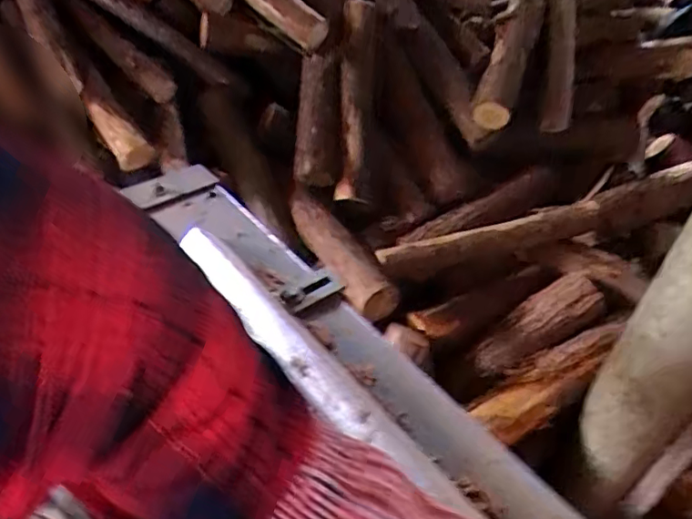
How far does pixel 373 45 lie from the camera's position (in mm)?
2063

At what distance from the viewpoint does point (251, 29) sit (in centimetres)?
174.8

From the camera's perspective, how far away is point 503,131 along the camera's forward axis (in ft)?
4.942

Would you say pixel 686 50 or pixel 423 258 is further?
pixel 686 50

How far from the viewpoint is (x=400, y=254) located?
3.996 ft

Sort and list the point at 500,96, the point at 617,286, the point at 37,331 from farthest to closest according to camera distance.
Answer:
the point at 500,96 → the point at 617,286 → the point at 37,331

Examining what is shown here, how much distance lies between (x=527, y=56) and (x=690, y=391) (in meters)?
0.700

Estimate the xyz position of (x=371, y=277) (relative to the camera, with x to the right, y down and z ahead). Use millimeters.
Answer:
(53, 36, 1172)

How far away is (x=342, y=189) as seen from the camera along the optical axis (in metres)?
1.419

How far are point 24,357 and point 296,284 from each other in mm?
505

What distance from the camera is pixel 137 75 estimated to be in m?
1.473

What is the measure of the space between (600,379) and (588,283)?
0.278 metres

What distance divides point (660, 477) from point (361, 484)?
102.0 cm

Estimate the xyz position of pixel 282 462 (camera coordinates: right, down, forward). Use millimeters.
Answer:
(-26, 84, 240)

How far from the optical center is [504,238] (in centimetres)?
124.8

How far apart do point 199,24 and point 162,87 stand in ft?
1.231

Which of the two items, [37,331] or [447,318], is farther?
[447,318]

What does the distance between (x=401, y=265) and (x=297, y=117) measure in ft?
1.910

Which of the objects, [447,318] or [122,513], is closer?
[122,513]

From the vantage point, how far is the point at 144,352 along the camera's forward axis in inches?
8.10

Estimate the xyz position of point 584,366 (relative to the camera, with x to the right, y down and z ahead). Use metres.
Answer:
(0.477, 0.214, 1.154)

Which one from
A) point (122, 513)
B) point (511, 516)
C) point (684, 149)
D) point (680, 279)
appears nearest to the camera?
point (122, 513)

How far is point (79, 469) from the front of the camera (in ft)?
0.677
